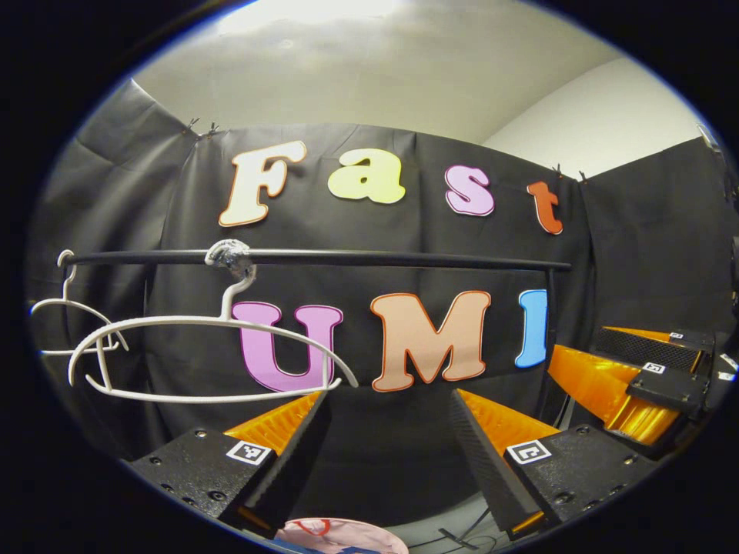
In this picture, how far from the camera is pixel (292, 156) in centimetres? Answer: 52.4
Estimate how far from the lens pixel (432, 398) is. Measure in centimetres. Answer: 49.0
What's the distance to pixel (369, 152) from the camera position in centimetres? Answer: 54.5
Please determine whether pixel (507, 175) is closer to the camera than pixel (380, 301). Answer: No
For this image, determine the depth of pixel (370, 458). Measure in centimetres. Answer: 43.9
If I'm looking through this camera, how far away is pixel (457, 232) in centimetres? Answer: 55.0
